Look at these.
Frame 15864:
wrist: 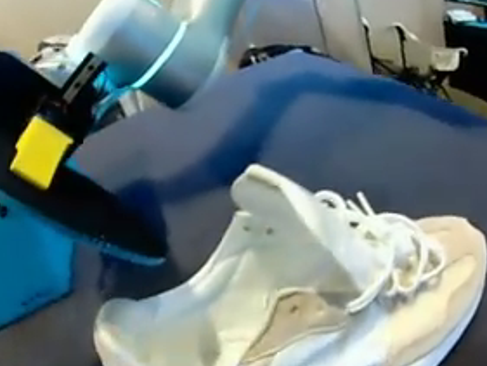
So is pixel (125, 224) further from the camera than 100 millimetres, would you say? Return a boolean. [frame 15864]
true
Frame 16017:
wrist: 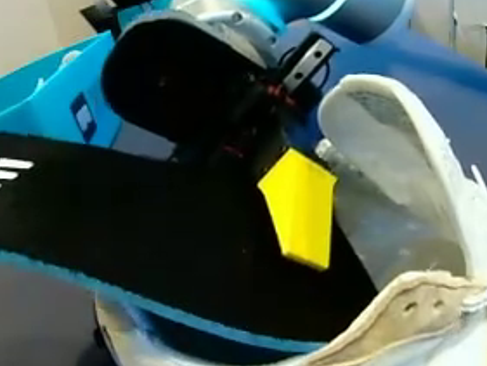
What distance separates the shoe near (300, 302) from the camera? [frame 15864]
about 171 millimetres
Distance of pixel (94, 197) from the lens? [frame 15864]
about 182 millimetres
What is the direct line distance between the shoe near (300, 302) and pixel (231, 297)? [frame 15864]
about 81 millimetres
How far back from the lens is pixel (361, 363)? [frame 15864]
about 191 millimetres
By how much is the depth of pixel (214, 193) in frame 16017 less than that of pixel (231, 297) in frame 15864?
117 millimetres
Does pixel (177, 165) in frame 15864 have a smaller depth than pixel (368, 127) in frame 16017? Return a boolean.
false
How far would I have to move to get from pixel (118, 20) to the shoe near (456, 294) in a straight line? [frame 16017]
about 1939 millimetres
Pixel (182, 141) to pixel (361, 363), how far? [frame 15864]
about 567 millimetres
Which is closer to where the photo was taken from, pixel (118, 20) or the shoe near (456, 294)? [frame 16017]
the shoe near (456, 294)
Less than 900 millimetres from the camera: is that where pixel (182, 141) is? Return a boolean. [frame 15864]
true
